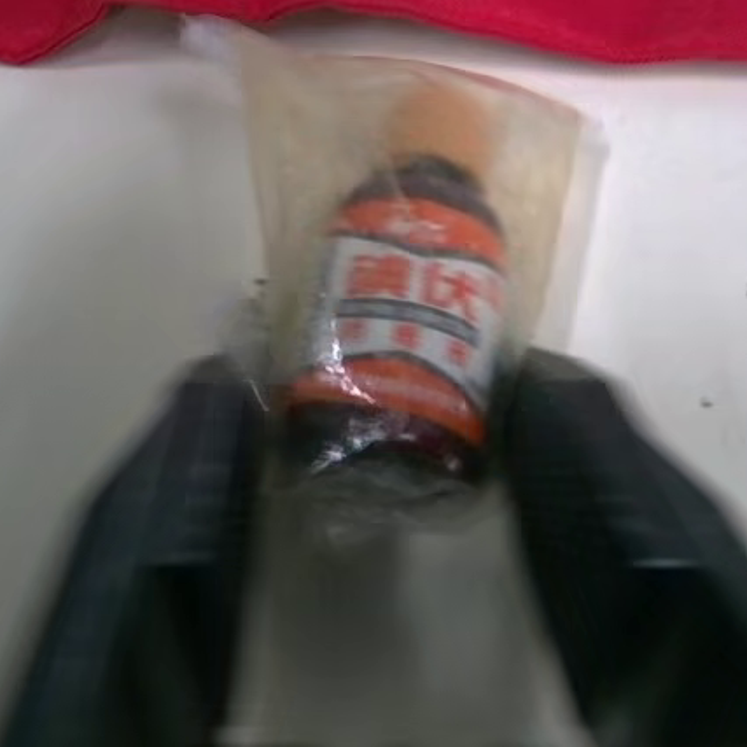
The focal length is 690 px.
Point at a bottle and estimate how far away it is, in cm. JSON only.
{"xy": [389, 389], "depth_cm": 8.1}
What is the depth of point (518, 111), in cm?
11.2
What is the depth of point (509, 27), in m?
0.132
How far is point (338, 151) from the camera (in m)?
0.103
